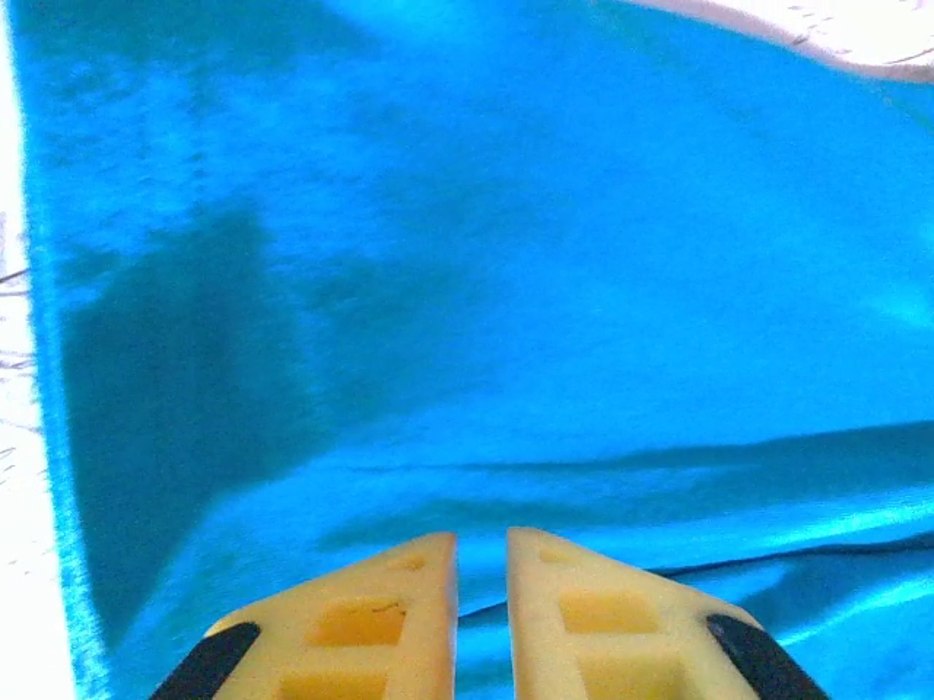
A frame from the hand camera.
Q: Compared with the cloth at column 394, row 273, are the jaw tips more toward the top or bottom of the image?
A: The jaw tips are closer to the bottom edge than the cloth at column 394, row 273.
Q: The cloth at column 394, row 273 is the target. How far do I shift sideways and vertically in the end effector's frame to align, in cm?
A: It's 1.7 cm to the left and 3.8 cm up.
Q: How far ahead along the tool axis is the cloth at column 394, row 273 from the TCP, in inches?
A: About 1.3 in, forward only.
